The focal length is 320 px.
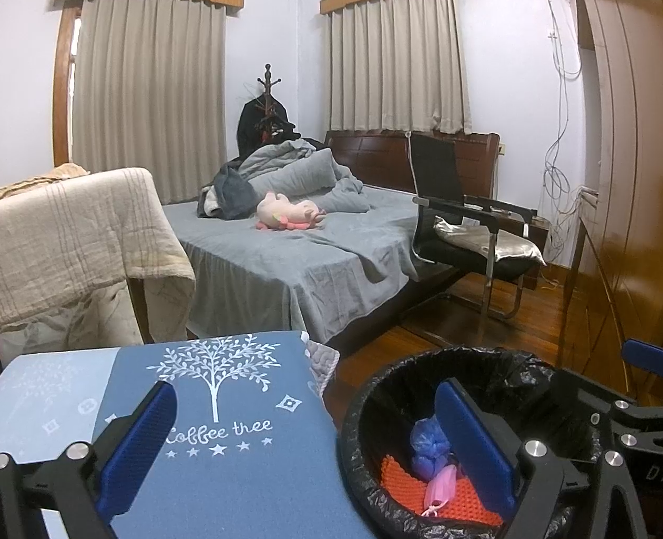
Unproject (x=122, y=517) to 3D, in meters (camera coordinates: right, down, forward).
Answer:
(-0.201, 0.242, 0.194)

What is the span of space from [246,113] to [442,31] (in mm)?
2018

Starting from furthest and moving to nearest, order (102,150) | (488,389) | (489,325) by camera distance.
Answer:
(102,150) > (489,325) > (488,389)

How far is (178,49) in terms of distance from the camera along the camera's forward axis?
2.137 m

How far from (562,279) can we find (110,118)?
3776 mm

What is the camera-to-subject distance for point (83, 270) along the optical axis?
1.945 feet

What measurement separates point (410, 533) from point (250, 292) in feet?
3.081

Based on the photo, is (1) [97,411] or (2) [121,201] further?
(2) [121,201]

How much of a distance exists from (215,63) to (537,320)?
3.306 metres

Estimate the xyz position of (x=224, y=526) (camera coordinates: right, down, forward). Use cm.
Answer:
(-9.4, 23.7, 21.6)

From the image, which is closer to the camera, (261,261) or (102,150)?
(261,261)

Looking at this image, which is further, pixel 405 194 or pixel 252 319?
pixel 405 194

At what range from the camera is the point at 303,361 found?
1.594ft

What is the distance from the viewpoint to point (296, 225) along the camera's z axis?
1356 mm

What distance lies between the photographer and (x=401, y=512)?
219 millimetres

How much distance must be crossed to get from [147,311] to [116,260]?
178mm

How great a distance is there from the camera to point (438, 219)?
1.460 metres

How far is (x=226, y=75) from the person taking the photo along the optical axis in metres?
2.626

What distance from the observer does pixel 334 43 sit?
2.736m

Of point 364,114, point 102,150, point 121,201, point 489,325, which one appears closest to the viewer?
point 121,201

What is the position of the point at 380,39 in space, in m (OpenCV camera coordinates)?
(0.504, -2.174, 2.458)

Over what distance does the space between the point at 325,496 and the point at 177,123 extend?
2.944 meters

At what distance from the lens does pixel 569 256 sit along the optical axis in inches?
78.51
